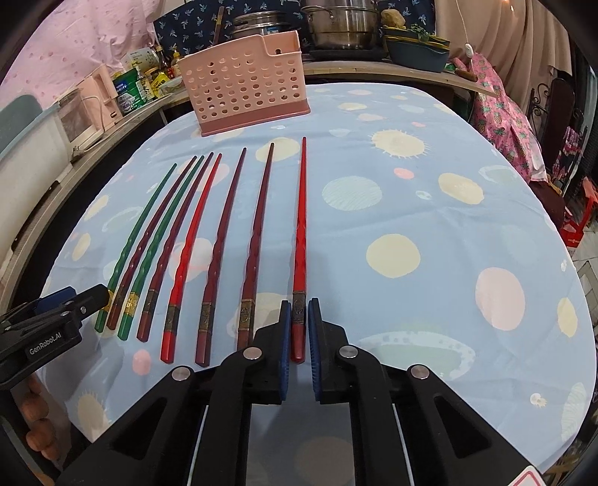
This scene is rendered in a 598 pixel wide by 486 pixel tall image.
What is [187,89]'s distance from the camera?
0.872 ft

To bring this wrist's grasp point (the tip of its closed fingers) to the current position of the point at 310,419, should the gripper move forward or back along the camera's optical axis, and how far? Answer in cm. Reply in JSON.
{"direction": "back", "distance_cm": 3.8}

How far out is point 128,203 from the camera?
9.67 inches

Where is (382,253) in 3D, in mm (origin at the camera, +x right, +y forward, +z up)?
(53, 143, -2)

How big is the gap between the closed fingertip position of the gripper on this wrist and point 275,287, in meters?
0.03

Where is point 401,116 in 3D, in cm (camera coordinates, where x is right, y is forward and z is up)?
(15.0, 27.8, 19.9)

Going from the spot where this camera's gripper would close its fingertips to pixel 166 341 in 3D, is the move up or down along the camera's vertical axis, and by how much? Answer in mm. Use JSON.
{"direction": "down", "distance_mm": 22}

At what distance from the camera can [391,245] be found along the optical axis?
146 mm

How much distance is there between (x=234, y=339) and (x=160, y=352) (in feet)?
0.18

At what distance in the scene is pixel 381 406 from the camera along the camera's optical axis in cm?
4.7

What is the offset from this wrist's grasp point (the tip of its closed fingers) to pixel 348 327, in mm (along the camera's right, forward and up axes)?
(25, -10, -5)

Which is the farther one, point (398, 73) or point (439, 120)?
point (398, 73)

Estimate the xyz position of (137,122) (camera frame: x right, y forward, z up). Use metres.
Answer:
(-0.424, 0.422, 0.334)

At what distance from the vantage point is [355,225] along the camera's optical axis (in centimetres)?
16.2

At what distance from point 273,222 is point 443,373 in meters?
0.15

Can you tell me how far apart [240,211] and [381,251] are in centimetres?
11.8

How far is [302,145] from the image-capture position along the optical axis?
24.3 centimetres

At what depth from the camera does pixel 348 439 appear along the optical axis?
8.2cm

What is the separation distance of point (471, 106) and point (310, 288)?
0.94m

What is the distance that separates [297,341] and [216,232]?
112 mm

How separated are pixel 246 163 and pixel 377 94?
333mm

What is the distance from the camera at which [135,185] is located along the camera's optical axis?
27.5cm

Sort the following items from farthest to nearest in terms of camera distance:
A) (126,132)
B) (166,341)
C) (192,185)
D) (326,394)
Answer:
(126,132)
(192,185)
(166,341)
(326,394)

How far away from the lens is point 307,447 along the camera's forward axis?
82mm

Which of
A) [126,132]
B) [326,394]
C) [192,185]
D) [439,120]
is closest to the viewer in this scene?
[326,394]

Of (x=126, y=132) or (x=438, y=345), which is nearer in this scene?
(x=438, y=345)
